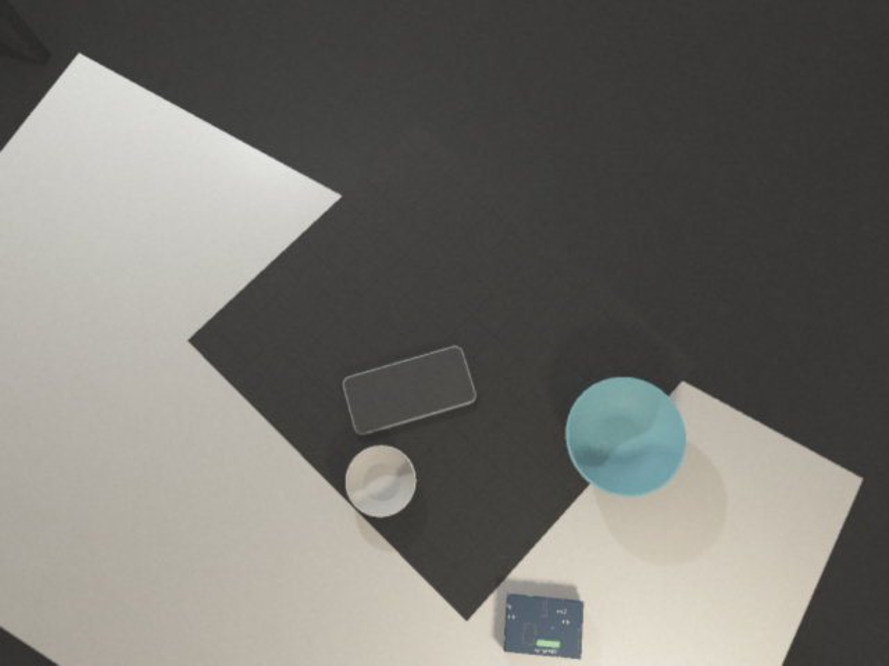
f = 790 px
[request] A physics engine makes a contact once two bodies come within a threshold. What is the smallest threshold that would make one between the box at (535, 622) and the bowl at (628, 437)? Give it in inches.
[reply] 5 inches.
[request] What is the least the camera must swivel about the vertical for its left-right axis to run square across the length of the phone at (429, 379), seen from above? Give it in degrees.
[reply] 74°.
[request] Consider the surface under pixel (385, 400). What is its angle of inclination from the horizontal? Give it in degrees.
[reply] 0°.
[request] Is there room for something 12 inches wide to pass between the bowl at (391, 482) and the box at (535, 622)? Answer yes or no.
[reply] No.
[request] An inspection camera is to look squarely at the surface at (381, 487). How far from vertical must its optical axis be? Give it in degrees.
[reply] 0°.
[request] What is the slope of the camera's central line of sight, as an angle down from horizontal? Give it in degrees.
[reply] 75°.
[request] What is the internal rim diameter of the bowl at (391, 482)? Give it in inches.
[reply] 3 inches.
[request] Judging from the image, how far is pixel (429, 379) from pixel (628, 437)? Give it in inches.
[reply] 10 inches.
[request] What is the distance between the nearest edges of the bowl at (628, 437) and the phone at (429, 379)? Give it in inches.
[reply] 5 inches.
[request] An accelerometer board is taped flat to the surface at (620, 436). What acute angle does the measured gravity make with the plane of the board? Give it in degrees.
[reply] 90°.
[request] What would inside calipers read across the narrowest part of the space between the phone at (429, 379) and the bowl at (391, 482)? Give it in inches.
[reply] 1 inch.
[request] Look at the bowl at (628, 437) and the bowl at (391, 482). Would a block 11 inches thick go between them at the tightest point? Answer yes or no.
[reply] No.
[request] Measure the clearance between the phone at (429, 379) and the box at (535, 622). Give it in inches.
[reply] 9 inches.
